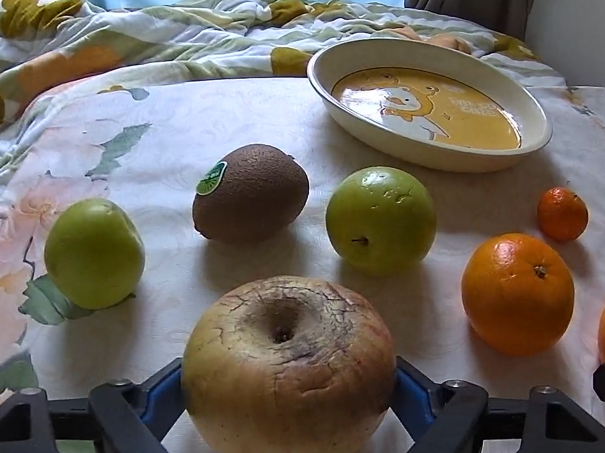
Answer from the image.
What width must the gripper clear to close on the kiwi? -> About 2.4 inches.
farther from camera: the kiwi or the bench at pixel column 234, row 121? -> The bench.
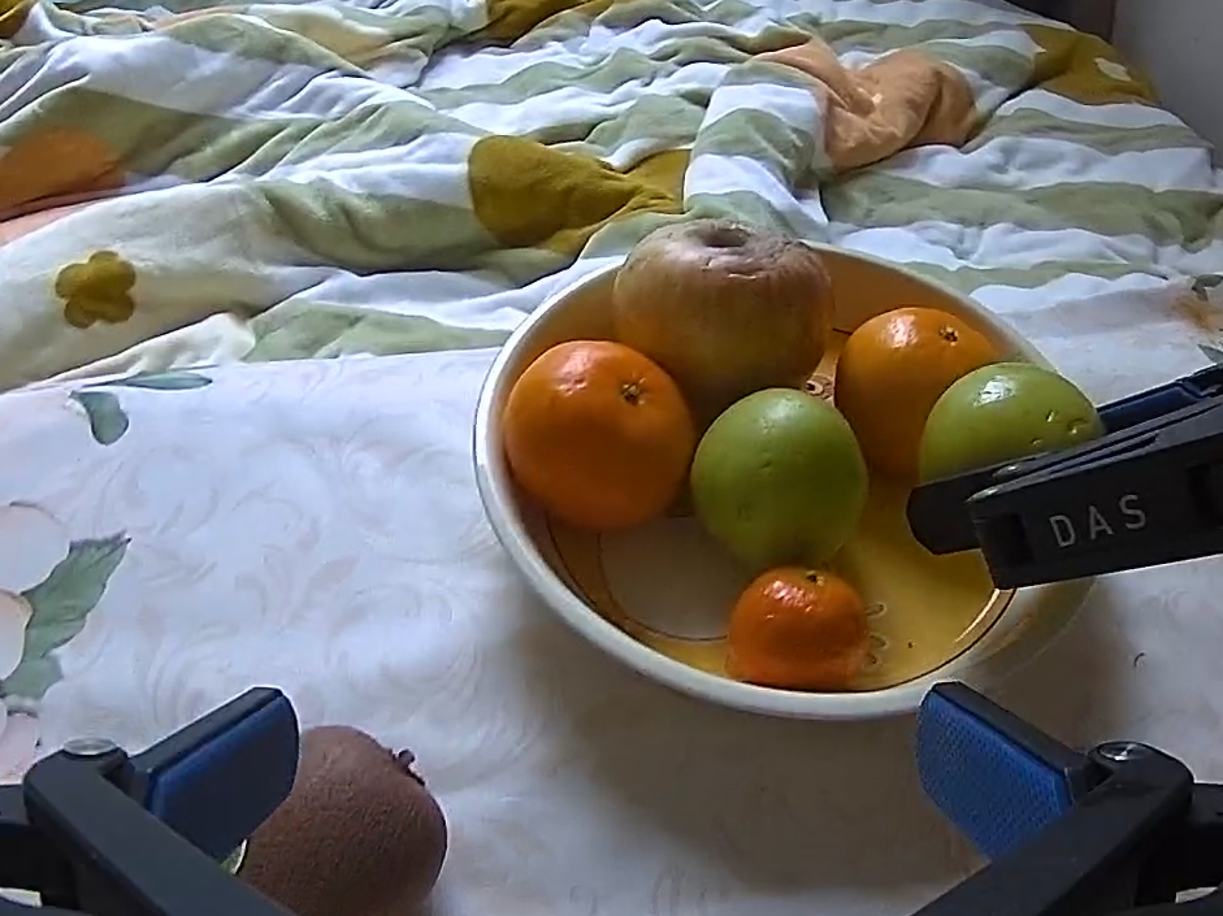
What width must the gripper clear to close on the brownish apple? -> About 2.7 inches.
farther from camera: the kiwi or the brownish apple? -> The brownish apple.
